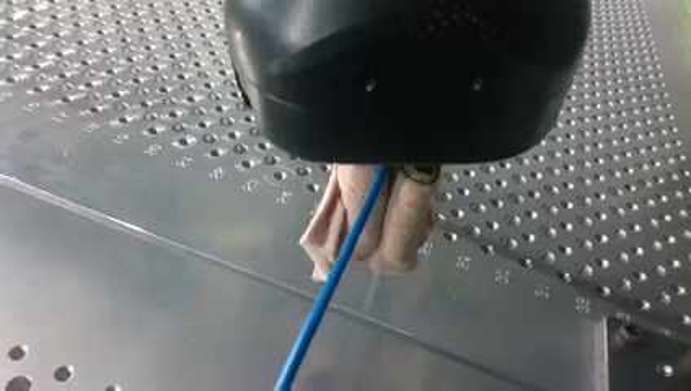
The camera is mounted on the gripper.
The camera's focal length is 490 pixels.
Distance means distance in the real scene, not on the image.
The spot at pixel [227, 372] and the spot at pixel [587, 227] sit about 210 millimetres from each other.
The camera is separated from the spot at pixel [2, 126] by 260 millimetres.
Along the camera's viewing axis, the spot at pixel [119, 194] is 236 millimetres out.
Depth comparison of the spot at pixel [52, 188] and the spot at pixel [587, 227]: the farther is the spot at pixel [587, 227].
